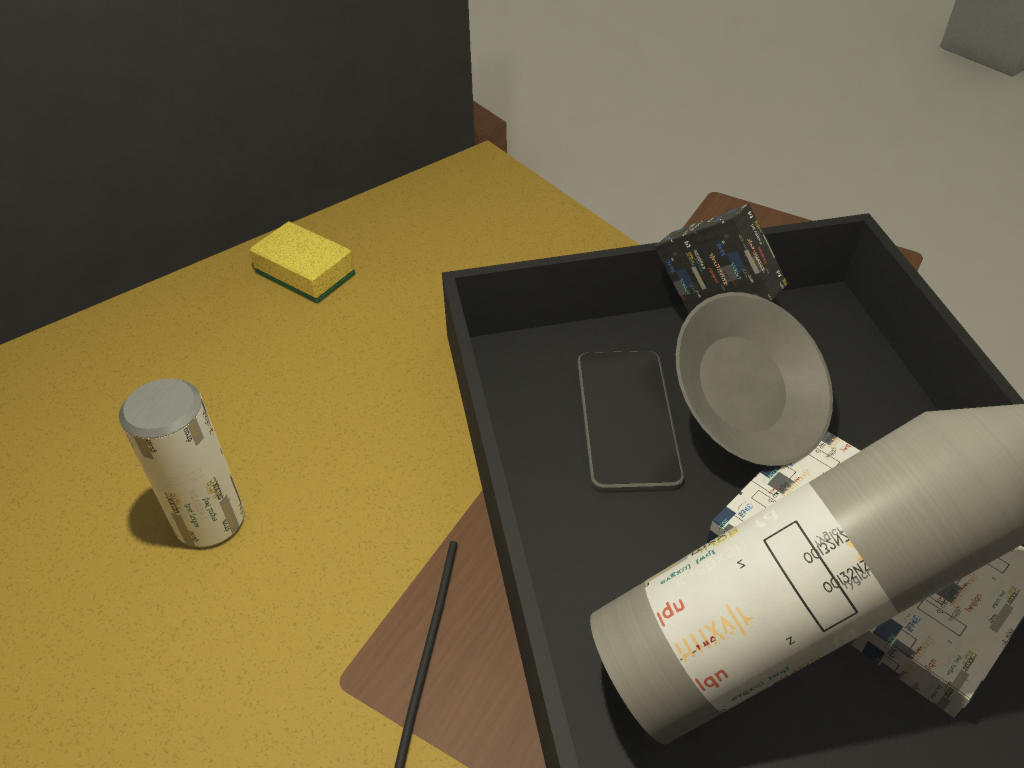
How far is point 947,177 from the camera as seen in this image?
247.8 centimetres

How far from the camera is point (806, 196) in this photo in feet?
7.950

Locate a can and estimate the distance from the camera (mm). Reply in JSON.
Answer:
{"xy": [183, 461], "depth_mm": 599}

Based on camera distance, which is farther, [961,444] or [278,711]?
[278,711]

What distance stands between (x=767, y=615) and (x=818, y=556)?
0.043 meters

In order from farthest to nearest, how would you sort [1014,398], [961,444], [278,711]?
[1014,398], [278,711], [961,444]

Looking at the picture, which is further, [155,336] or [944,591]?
[155,336]

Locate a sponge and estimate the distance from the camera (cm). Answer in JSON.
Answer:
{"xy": [303, 261], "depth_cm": 85.8}

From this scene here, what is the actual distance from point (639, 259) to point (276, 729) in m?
0.481

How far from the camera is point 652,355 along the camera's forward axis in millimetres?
791

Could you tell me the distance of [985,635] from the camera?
0.580 metres

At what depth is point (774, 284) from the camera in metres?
0.727

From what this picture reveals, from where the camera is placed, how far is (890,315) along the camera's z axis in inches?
31.54

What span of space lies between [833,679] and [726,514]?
0.129 metres

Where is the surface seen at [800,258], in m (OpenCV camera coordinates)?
(0.270, -0.118, 0.837)

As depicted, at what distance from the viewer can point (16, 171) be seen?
0.792m

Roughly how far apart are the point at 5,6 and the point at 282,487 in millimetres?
444

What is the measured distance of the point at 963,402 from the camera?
2.354ft

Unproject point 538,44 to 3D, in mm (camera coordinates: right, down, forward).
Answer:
(91, -1165, 3066)
